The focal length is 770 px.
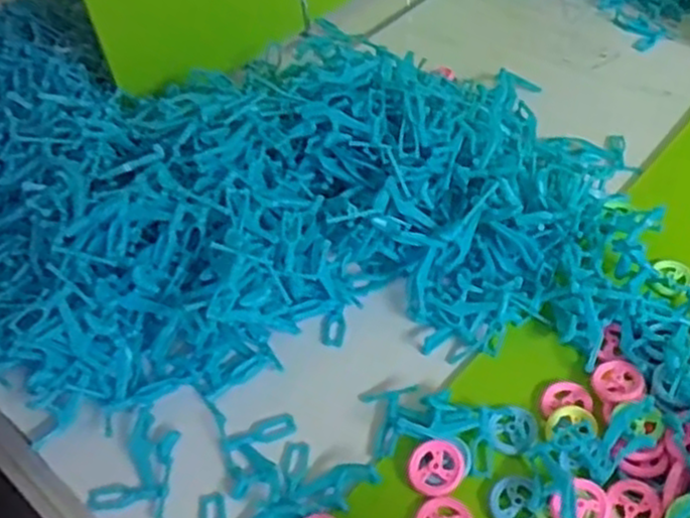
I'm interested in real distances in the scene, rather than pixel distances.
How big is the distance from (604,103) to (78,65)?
39.4cm

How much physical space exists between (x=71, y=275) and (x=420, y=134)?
0.720 feet

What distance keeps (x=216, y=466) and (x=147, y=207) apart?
15.3 centimetres

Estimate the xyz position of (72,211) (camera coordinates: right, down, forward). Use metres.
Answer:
(-0.148, -0.027, 0.463)

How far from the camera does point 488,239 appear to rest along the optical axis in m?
0.490

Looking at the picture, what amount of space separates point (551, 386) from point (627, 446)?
5.9 cm

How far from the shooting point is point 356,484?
1.346 ft

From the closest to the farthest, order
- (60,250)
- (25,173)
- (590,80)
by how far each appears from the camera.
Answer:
(60,250) < (25,173) < (590,80)

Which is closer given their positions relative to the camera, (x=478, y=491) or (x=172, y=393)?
(x=478, y=491)

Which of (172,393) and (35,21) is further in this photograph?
(35,21)

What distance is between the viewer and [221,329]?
1.508ft

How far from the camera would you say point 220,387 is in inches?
18.11

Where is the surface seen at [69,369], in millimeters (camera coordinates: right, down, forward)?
(-146, 60, 452)

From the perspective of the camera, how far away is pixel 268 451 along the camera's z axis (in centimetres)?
43.3

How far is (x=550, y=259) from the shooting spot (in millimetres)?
487

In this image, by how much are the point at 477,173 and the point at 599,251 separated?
9.5 centimetres

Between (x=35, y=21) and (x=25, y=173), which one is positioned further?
(x=35, y=21)

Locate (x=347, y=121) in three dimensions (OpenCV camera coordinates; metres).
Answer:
(0.004, -0.090, 0.510)

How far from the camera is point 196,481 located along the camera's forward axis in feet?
1.396

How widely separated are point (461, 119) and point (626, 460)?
0.820 ft

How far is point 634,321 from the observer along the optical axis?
440mm

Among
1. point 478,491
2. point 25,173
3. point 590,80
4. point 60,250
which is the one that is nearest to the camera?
point 478,491

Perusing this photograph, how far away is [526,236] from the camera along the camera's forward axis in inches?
19.00
